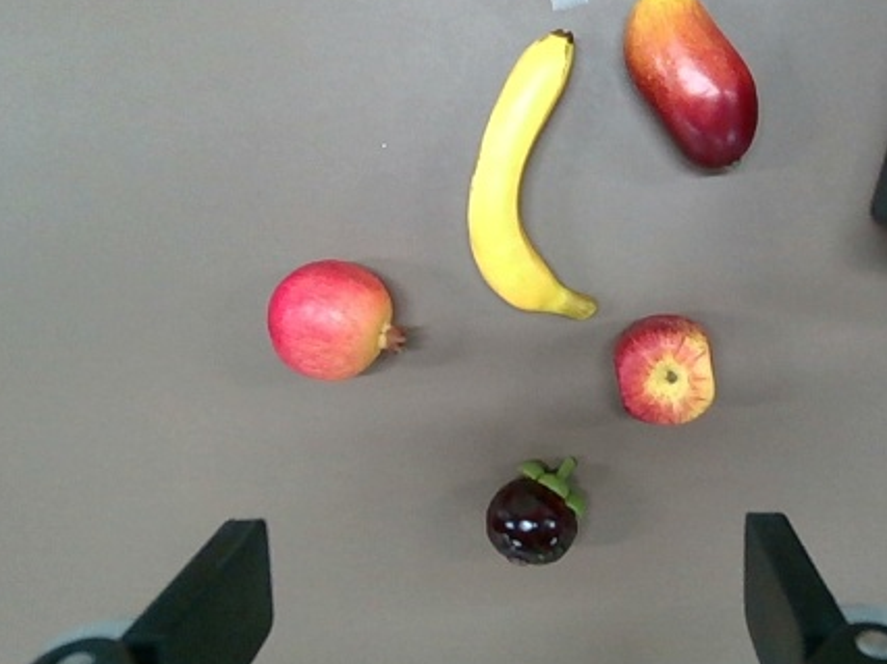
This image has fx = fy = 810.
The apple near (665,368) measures 59mm across.
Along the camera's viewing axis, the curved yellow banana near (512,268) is 528mm out.
